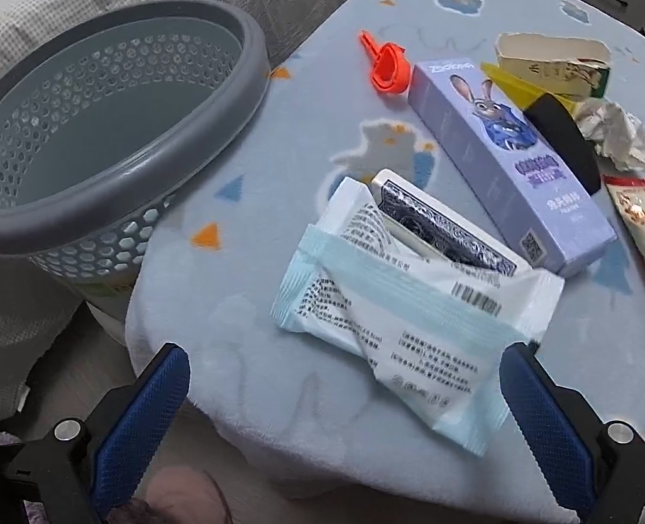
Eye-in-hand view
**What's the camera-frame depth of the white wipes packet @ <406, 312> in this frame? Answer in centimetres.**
13.1 centimetres

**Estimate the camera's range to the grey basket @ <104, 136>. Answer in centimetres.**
35.6 centimetres

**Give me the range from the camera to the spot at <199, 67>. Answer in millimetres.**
316 millimetres

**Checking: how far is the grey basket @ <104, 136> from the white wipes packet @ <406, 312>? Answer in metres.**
0.380 metres

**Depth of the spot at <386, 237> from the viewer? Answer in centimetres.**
14.8 centimetres

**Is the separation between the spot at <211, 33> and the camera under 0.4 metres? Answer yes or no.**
yes

